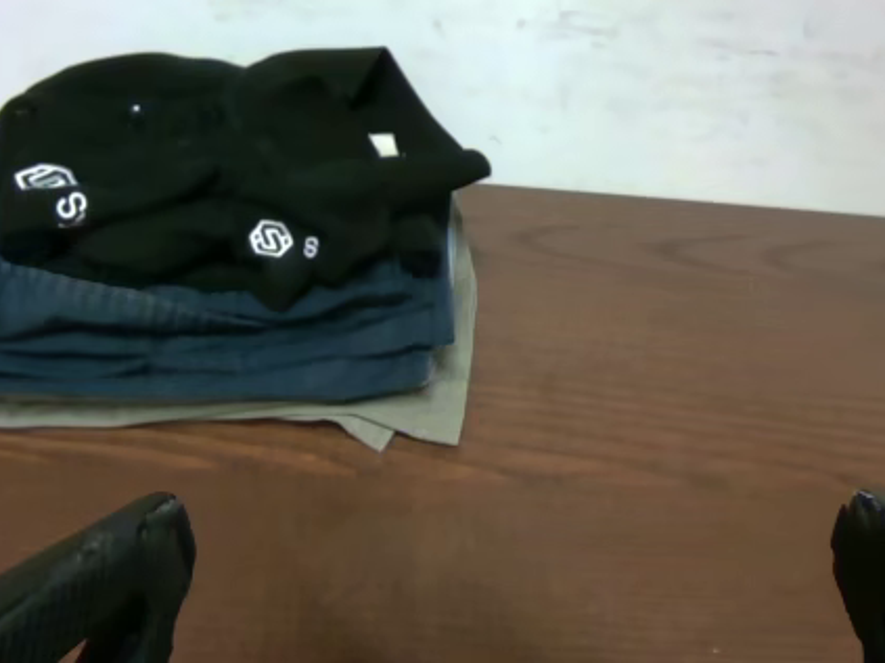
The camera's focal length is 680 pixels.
TCP lateral offset to the tan cloth at 425,413: left by 0.05 meters
end effector tip to the garment at 216,189 distance: 0.27 meters
the white logo at 273,241 distance from viewpoint: 0.31 meters
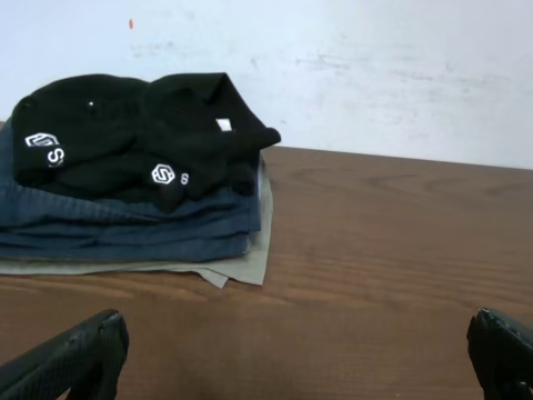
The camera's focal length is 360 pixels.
TCP lateral offset to the white logo at 42,139: left by 0.21 meters
end effector tip to the garment at 121,138 distance: 0.27 meters
the white logo at 42,139 distance from viewpoint: 0.29 meters
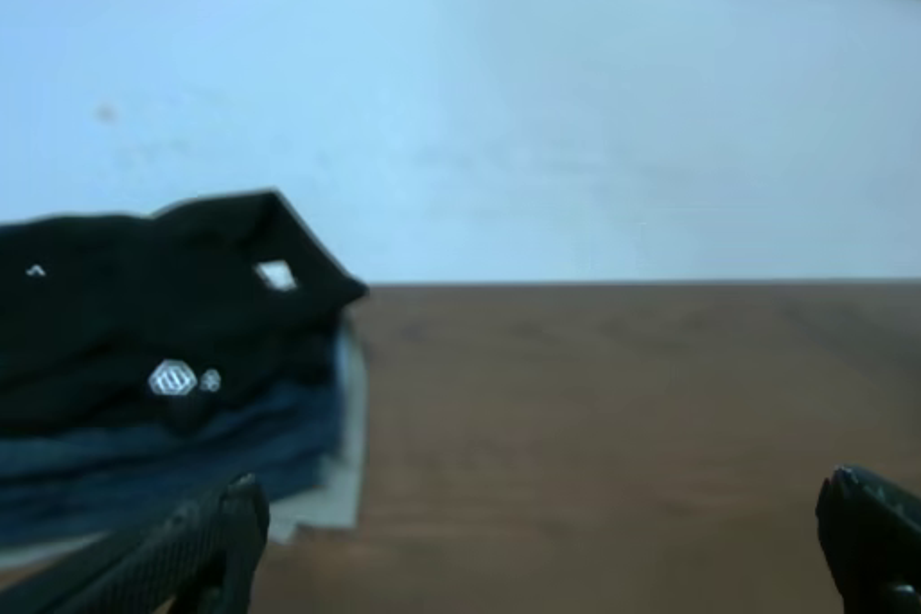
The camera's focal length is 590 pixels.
TCP lateral offset to the garment at 144,318: left by 0.22 meters
end effector tip to the white logo at 173,377 distance: 0.30 meters
the garment at 144,318 distance from viewpoint: 0.32 meters
